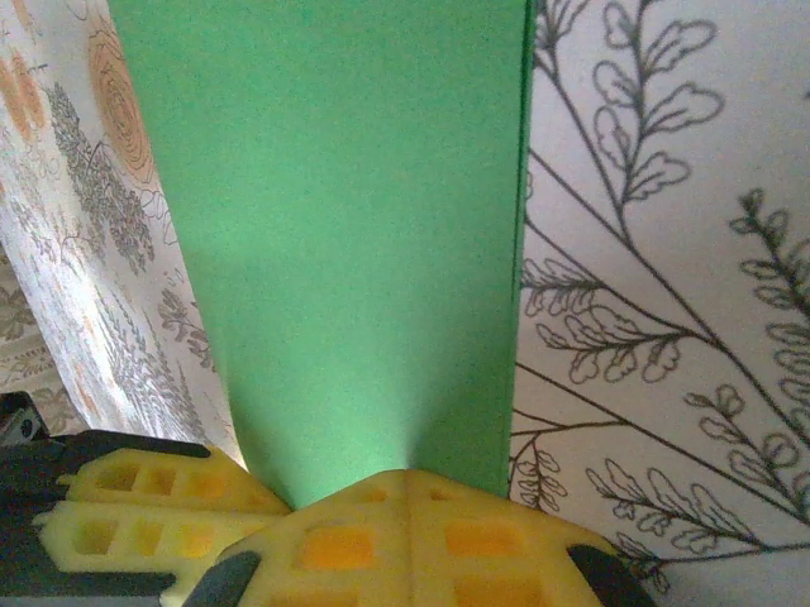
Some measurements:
Operator: Determine the axial distance between the fingertips and the green sheet at 338,139. Measure in mm. Tell me briefly.
Robot: Around 8 millimetres to go.
Operator: How far must I translate sideways so my jaws align with the green sheet at 338,139 (mm)? Tell me briefly.
Robot: Close to 12 millimetres to the left.
